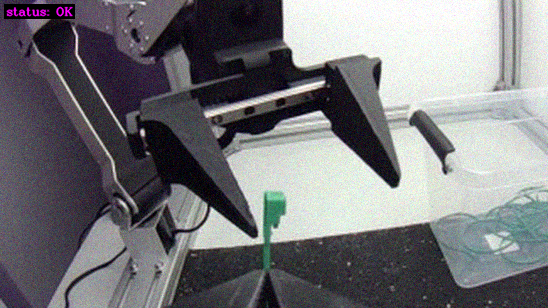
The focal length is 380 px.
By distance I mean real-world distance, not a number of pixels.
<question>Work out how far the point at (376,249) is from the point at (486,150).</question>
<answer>208mm</answer>
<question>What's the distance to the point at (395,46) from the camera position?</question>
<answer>787mm</answer>
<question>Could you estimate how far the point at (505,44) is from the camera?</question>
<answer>732mm</answer>
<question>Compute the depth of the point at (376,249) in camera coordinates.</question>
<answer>490mm</answer>
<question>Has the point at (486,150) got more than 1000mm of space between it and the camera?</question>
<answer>no</answer>
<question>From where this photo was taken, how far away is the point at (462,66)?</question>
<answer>792mm</answer>
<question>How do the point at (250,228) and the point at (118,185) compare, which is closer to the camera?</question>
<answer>the point at (250,228)</answer>
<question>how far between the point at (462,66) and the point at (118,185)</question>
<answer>754mm</answer>
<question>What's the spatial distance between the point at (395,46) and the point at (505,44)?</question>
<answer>264mm</answer>
